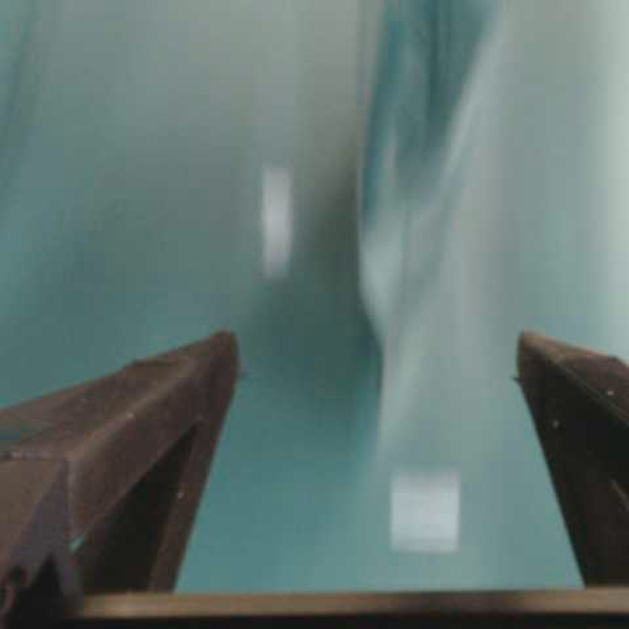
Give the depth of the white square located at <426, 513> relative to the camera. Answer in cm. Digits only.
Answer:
22.2
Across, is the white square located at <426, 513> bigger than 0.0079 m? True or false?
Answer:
True
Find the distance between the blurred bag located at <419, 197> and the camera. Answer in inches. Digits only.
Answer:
10.4
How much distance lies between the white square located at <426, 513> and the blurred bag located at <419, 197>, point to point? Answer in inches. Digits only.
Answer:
3.9
